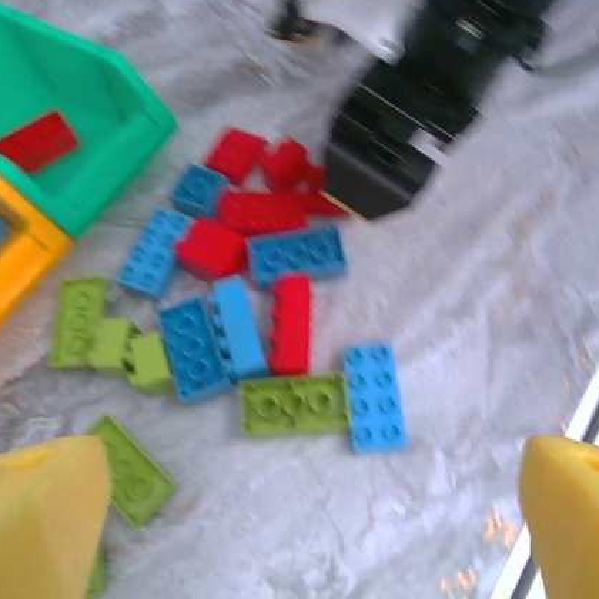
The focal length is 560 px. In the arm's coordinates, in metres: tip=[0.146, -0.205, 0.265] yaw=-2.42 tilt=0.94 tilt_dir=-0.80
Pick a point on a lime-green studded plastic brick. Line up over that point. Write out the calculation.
Lime-green studded plastic brick: pixel (293, 405)
Spot straight below the gripper: (344, 530)
Error right in the image ≈ -0.028 m
Error up in the image ≈ 0.068 m
Image right, in the arm's axes = (cos(yaw), sin(yaw)) = (cos(-2.42), sin(-2.42)) = (-0.751, -0.661)
Image up, in the arm's axes = (-sin(yaw), cos(yaw)) = (0.661, -0.751)
Move = error right × image right + error up × image up = -0.028 × (-0.751, -0.661) + 0.068 × (0.661, -0.751) = (0.066, -0.033) m
New position = tip + move = (0.146, -0.205) + (0.066, -0.033) = (0.212, -0.238) m
Length of the move = √(0.066² + (-0.033)²) = 0.074 m
Already lined up (within 0.02 m)? 0.074 ≥ 0.02, so no
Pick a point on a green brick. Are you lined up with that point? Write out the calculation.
Green brick: pixel (84, 295)
Spot straight below the gripper: (344, 530)
Error right in the image ≈ -0.176 m
Error up in the image ≈ 0.148 m
Image right, in the arm's axes = (cos(yaw), sin(yaw)) = (cos(-2.42), sin(-2.42)) = (-0.751, -0.661)
Image up, in the arm's axes = (-sin(yaw), cos(yaw)) = (0.661, -0.751)
Move = error right × image right + error up × image up = -0.176 × (-0.751, -0.661) + 0.148 × (0.661, -0.751) = (0.230, 0.005) m
New position = tip + move = (0.146, -0.205) + (0.230, 0.005) = (0.376, -0.200) m
Length of the move = √(0.230² + 0.005²) = 0.230 m
Lined up (within 0.02 m)? 0.230 ≥ 0.02, so no
